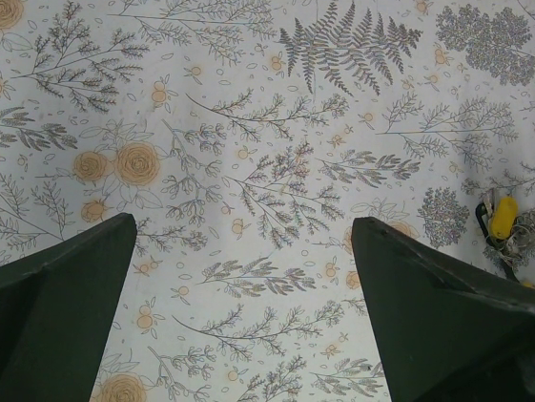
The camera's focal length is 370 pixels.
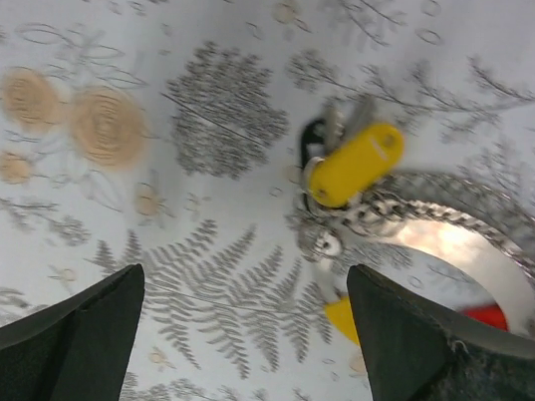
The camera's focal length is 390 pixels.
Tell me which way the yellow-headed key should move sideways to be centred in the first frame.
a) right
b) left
b
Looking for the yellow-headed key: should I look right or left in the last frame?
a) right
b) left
a
